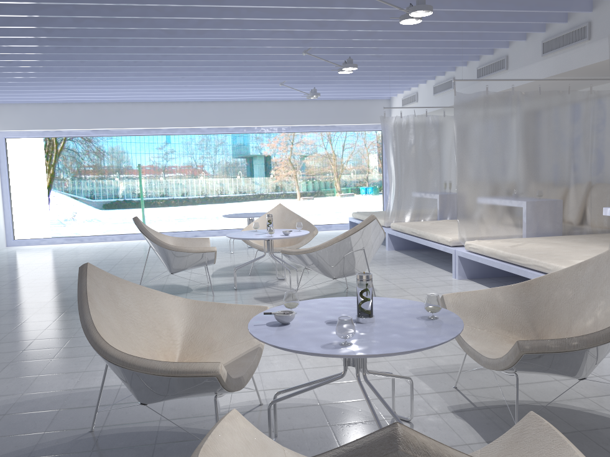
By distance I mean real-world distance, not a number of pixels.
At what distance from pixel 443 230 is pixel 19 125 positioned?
7358mm

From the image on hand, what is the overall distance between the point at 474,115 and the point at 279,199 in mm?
6974

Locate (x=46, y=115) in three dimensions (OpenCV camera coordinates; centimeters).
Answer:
(-443, -194, 944)

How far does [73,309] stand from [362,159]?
8472 mm

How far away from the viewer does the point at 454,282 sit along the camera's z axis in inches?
213

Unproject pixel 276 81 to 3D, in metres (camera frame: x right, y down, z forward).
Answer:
(-0.43, -2.22, 8.28)

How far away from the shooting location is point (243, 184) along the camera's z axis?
38.9 ft

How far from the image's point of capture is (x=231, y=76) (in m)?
7.49

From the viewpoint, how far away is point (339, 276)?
4.68 m

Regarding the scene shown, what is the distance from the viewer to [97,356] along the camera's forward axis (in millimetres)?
3480

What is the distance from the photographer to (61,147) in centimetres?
1120

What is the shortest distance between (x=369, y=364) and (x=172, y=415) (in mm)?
1159

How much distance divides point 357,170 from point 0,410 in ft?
33.3

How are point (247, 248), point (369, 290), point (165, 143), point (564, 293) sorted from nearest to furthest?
point (369, 290), point (564, 293), point (247, 248), point (165, 143)

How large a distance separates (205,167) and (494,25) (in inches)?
293

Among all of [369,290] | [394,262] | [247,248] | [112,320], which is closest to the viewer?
[369,290]

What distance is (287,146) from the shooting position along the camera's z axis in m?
12.0

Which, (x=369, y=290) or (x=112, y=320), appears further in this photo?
(x=112, y=320)

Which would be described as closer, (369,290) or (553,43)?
(369,290)

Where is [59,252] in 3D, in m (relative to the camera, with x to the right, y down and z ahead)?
(-3.87, 0.38, 8.67)

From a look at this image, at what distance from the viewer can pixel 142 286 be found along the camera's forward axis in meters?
2.60

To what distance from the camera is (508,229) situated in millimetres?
5637

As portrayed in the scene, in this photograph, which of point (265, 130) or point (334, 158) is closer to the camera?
point (265, 130)
